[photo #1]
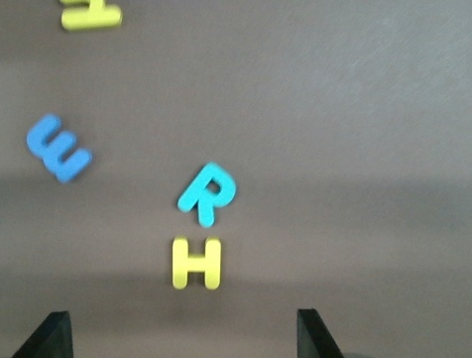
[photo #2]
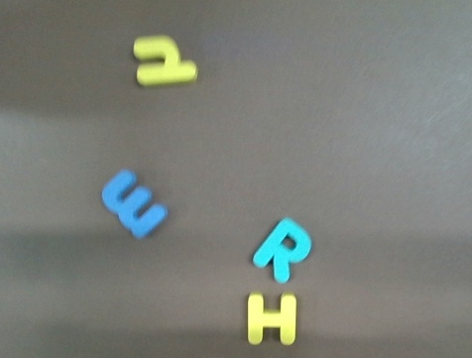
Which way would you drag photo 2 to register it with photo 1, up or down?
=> Up
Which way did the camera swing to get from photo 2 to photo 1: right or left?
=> Right
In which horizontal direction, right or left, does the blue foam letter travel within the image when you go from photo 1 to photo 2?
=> Right
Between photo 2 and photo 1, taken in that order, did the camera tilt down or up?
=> Down
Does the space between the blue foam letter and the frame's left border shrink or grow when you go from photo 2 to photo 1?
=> Shrink
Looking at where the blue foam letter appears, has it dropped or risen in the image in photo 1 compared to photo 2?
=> Risen
